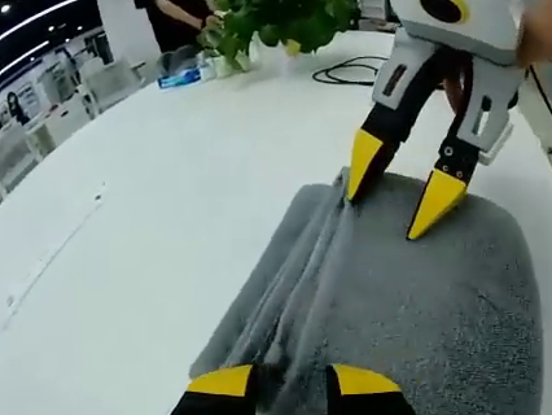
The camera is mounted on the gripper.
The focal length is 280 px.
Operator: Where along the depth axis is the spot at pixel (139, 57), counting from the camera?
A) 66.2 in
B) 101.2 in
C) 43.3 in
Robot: B
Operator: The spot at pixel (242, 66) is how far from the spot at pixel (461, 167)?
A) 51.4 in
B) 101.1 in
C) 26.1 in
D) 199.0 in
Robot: C
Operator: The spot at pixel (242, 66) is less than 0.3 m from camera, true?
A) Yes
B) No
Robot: B
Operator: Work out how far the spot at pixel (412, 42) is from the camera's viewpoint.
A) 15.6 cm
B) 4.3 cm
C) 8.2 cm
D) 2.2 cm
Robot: A
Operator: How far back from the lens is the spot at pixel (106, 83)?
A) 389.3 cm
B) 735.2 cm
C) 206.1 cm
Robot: C
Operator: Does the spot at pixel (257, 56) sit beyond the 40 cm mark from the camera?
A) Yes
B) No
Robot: A
